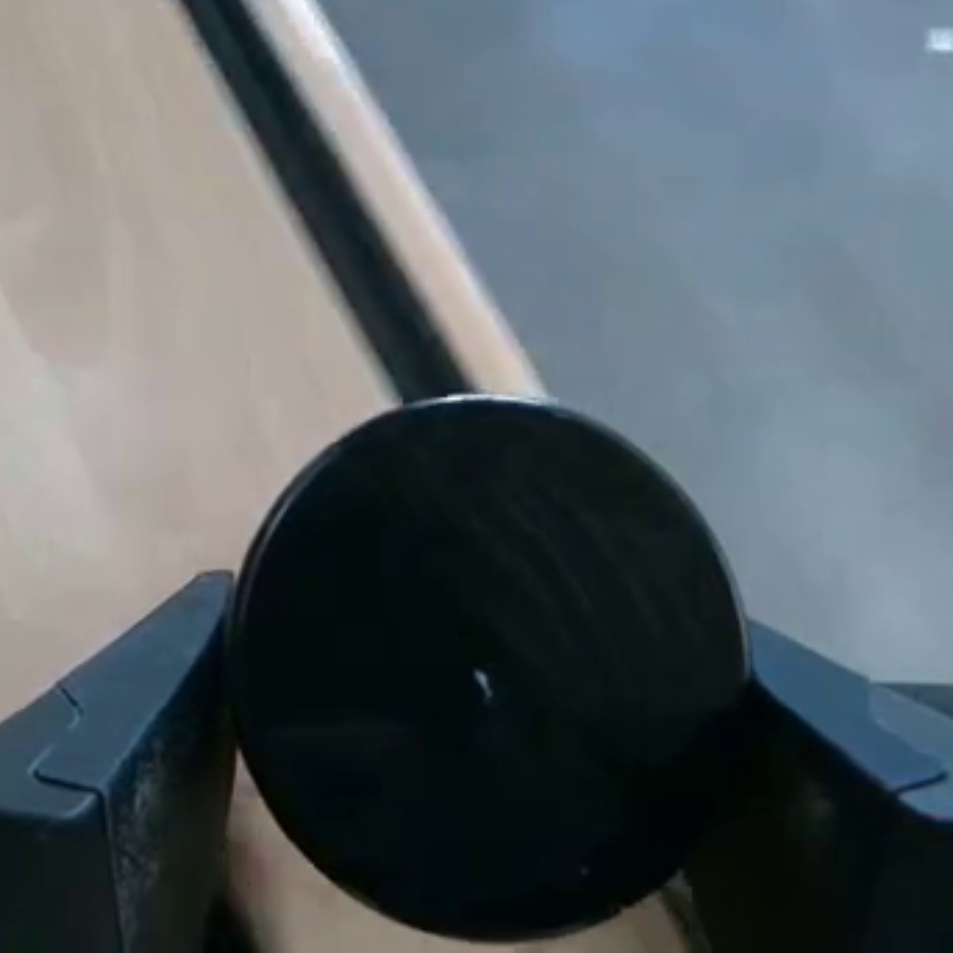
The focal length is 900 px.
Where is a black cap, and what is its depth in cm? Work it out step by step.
Location: (487, 651)
Opposite edges: (236, 601), (733, 730)
Span in the image = sqrt((733 - 236)^2 + (730 - 601)^2) = 513 px
Physical span ≈ 4.5 cm
Depth = focal length * physical span / span in the image = 900 * 4.5 / 513 = 7.9 cm
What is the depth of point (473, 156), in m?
1.200
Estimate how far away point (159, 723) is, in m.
0.069
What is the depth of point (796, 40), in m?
1.280
